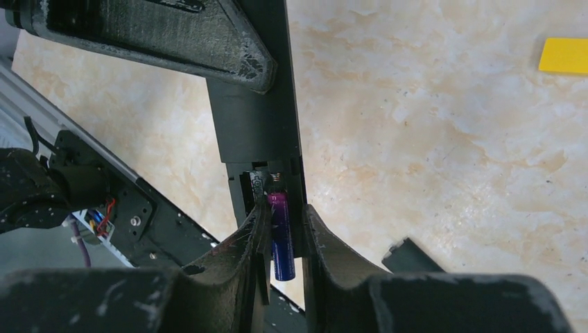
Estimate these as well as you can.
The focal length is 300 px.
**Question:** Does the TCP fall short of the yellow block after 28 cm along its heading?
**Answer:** no

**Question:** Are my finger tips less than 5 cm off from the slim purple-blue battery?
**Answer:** yes

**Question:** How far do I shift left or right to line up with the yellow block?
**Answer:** right by 21.8 cm

